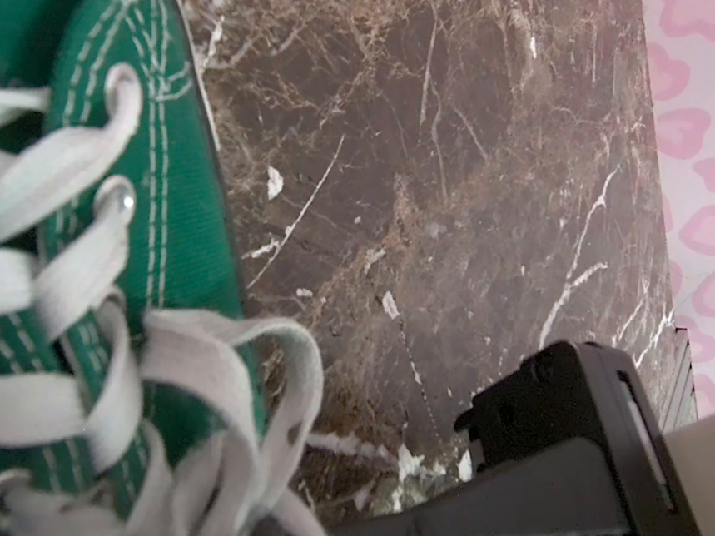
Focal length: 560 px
the surface at [32, 49] vs the surface at [554, 131] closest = surface at [32, 49]
camera range to the surface at [621, 400] (inches) = 5.8
estimated depth of the surface at [527, 419] (inches) = 6.3
farthest of the surface at [658, 276] and the surface at [85, 12] = surface at [658, 276]
sensor-to-surface at [319, 451] distance (inches) = 7.0
dist the surface at [554, 131] to the surface at [32, 49] (inches) = 12.5
